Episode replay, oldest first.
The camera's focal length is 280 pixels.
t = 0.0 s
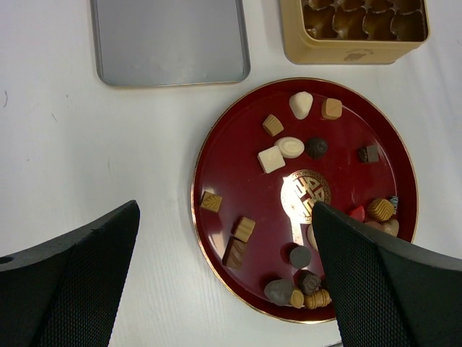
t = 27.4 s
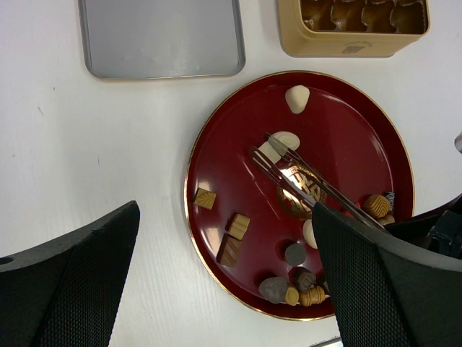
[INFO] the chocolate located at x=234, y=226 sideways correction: right by 0.8 centimeters
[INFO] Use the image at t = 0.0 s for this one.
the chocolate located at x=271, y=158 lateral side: right
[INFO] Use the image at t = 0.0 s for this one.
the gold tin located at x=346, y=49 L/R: right
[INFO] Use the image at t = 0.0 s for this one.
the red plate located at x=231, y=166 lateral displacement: right by 0.4 centimeters
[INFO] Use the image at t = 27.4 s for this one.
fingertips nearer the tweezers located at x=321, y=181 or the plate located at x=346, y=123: the tweezers
